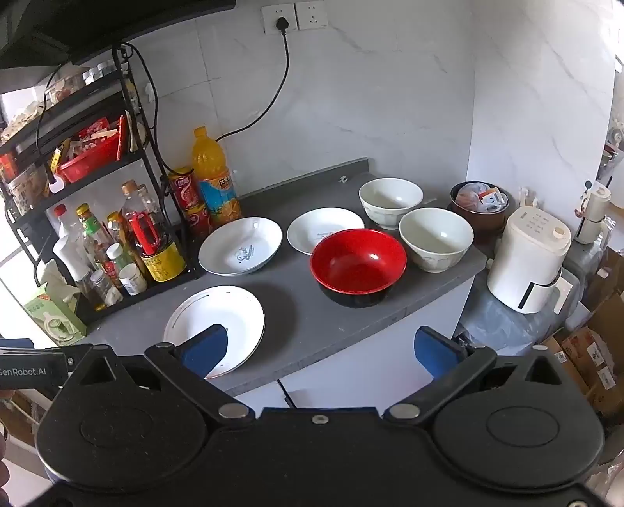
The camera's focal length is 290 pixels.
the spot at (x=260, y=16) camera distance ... 515 millimetres.
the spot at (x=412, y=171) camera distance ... 1015 millimetres.
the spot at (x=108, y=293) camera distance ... 552 millimetres.
